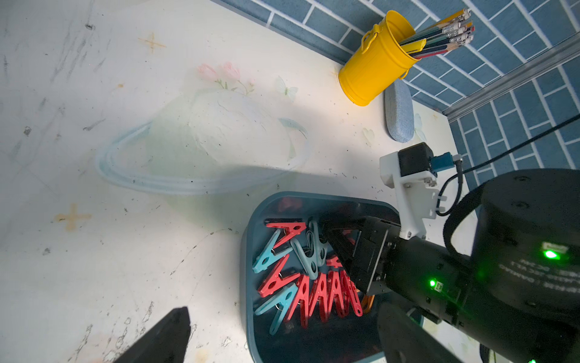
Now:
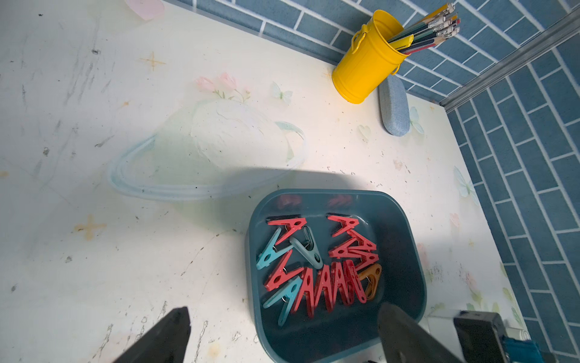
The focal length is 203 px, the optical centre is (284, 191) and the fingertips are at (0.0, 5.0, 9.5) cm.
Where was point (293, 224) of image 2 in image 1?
[292, 228]
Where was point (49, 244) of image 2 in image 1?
[25, 234]
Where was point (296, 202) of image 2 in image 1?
[297, 206]
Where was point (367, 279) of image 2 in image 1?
[364, 292]
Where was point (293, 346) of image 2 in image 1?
[283, 357]
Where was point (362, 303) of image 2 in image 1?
[358, 316]
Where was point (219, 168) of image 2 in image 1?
[217, 162]
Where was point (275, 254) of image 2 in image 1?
[273, 258]
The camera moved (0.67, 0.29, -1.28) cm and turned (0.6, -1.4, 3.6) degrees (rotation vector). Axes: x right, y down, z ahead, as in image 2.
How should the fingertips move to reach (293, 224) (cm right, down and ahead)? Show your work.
Same point in image 1: (292, 228)
Lens distortion: small
With the camera's turn undone = (292, 228) rotated by (-0.6, 1.4, -3.6) degrees = (299, 230)
Parallax in x = 299 − 293 = 6 px, too small to triangulate
Depth by eye ≈ 28.1 cm
Right of the camera ≈ 1.3 cm
Down from the camera ≈ 4.2 cm
From the fingertips = (right, down, depth) − fingertips = (1.3, 4.2, 28.1) − (0.0, 5.0, 9.5) = (1.3, -0.8, 18.6) cm
Between the fingers? no
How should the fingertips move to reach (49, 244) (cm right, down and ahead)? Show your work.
Same point in image 1: (25, 234)
Lens distortion: small
With the camera's turn undone = (25, 234) rotated by (-0.6, 1.4, -3.6) degrees = (40, 251)
Parallax in x = 40 − 49 = -9 px, too small to triangulate
Depth by eye ≈ 18.5 cm
Right of the camera ≈ -21.4 cm
Down from the camera ≈ 4.4 cm
From the fingertips = (right, down, depth) − fingertips = (-21.4, 4.4, 18.5) − (0.0, 5.0, 9.5) = (-21.4, -0.6, 9.0) cm
Between the fingers? no
